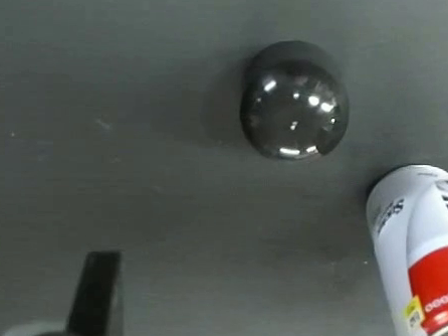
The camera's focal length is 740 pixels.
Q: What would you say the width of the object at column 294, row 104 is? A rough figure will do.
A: 5cm
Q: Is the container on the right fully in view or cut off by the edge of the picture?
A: It is cut off by the edge of the picture.
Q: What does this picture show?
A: A glossy black round object and part of a white and red container are on a dark grey surface, with a dark gripper part at the lower left.
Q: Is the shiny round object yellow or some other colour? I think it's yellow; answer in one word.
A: Black
